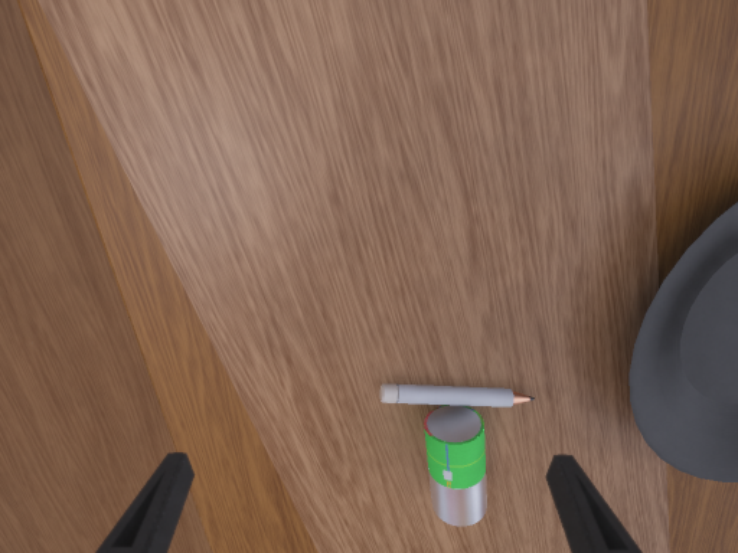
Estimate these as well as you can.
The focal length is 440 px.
(1) Is the point at (263,97) in front of the battery at (457,464), as seen from the camera?
Solution: Yes
(2) How far away from the viewer does the pen at (451,395) sit? Use centimeters.
Solution: 24.8 centimeters
(3) What distance separates the point at (647,401) from the pen at (451,395)? Use centimeters.
Solution: 11.3 centimeters
(4) How far apart are the battery at (457,464) and the point at (356,85) in real space, point to point? Use centimeters.
Solution: 19.6 centimeters
